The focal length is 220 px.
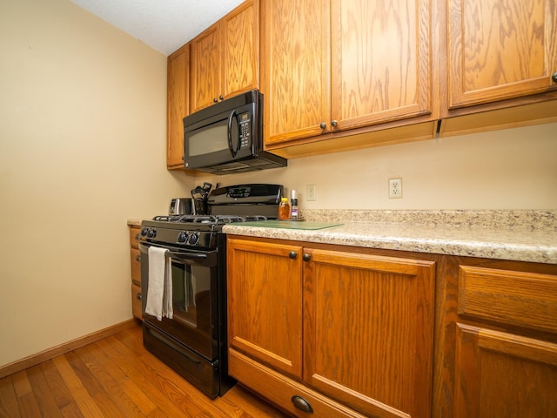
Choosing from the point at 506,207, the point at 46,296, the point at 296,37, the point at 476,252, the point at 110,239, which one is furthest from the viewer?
the point at 110,239

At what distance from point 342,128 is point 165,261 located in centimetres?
121

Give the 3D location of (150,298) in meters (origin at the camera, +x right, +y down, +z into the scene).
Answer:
(-0.78, 0.54, 1.30)

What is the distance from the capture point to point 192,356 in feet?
3.86

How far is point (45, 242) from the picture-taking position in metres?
1.43

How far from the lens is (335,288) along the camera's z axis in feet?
2.70

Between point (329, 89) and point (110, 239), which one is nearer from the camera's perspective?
point (329, 89)

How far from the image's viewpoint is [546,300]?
0.53 meters

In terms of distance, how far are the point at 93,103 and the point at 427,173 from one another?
2.35 meters

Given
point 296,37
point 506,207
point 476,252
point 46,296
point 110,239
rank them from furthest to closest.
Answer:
point 110,239 → point 46,296 → point 296,37 → point 506,207 → point 476,252

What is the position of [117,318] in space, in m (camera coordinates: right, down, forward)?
(-1.30, 0.88, 1.74)

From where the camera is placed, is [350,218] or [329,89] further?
[350,218]

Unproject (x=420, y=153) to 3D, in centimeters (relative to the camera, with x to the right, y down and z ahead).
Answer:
(79, -31, 120)

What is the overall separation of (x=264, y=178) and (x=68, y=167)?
1391 mm

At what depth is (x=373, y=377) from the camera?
764mm

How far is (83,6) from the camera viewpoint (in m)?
1.56

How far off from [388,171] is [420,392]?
3.37 feet

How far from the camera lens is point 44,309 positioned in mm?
1418

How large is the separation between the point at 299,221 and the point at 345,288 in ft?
2.26

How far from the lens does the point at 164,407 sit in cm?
105

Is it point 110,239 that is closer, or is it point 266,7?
point 266,7

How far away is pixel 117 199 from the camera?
177 centimetres

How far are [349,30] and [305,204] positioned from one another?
3.29 ft
